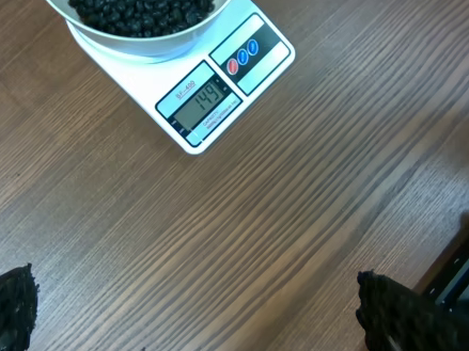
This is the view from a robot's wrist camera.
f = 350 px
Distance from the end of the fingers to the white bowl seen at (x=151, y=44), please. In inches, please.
I estimate 8.1 inches.
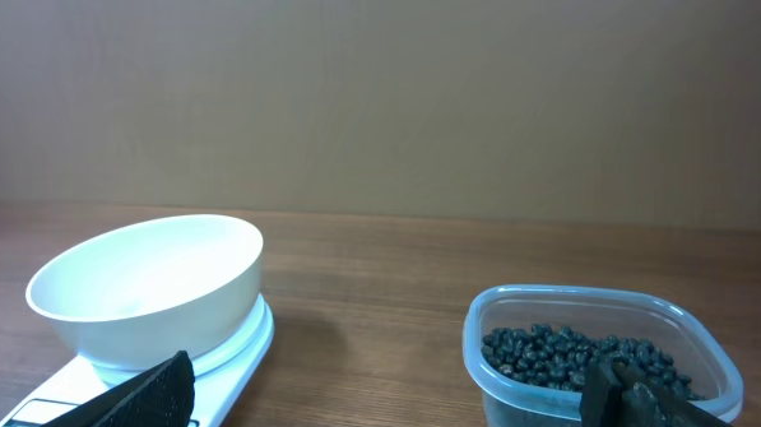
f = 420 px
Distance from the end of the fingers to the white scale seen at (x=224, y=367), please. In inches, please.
I estimate 10.9 inches.
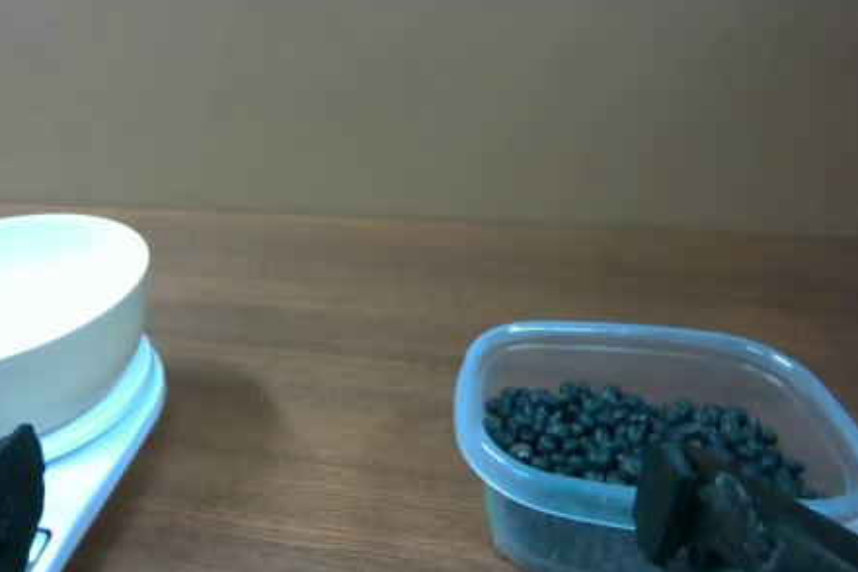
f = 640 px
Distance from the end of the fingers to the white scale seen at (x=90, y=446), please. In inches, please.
I estimate 11.0 inches.
